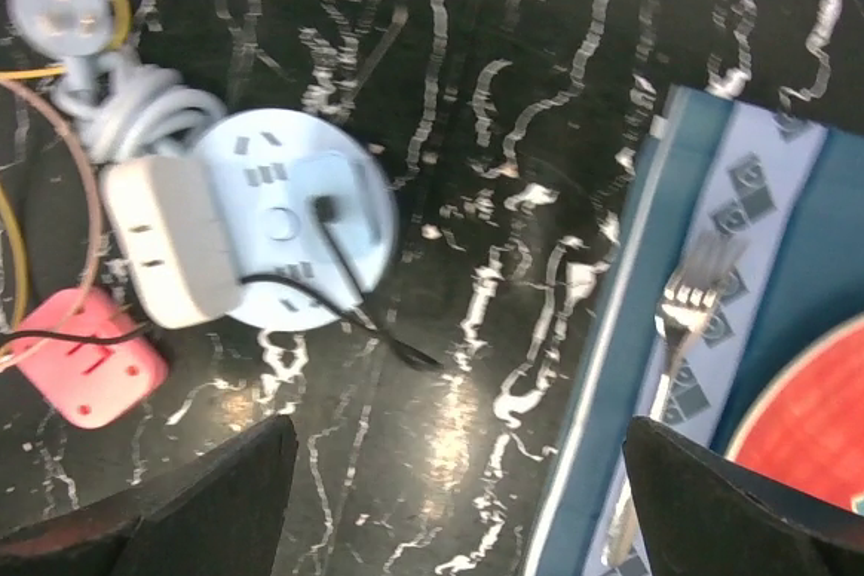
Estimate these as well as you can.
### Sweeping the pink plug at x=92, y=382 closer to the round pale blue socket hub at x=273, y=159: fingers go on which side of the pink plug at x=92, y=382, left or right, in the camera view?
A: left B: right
A

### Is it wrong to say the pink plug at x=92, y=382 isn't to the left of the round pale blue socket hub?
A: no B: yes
B

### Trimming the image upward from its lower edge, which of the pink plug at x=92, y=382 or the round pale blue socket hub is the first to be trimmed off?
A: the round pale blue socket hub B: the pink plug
B

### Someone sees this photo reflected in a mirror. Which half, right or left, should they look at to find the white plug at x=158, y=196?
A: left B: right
B

